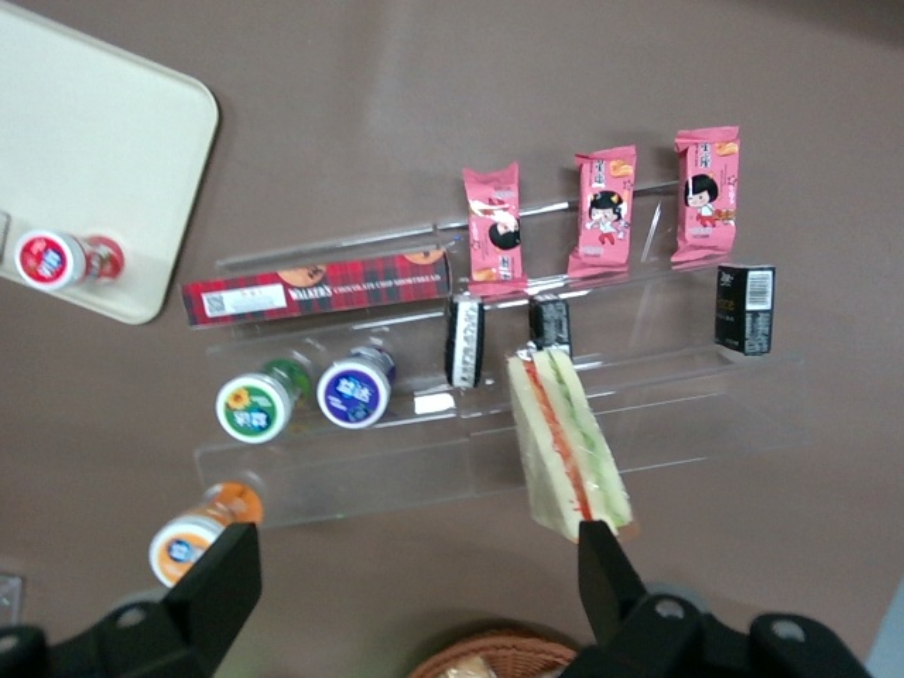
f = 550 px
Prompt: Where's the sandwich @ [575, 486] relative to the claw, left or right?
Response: Right.

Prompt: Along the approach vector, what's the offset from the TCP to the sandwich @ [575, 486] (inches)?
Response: 8.2 inches.

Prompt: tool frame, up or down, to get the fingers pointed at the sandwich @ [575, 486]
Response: Down.

